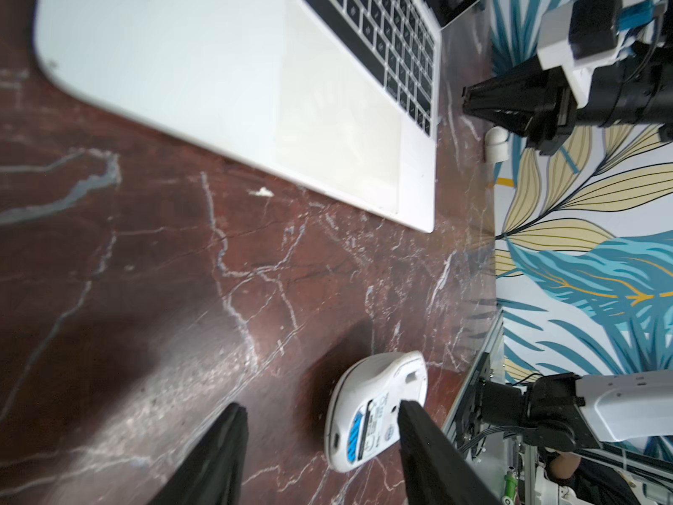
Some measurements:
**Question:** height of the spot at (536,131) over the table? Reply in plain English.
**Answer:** Its height is 9.4 centimeters.

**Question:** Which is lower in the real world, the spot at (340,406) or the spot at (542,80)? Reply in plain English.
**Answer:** It's the spot at (340,406).

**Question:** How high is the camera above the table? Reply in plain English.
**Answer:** It's 12.0 centimeters up.

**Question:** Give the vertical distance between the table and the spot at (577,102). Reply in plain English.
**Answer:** It's 12.8 centimeters up.

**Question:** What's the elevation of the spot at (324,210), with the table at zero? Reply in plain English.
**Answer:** Its height is 0.0 centimeters.

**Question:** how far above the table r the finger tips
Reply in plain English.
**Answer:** The drop is 5.9 centimeters.

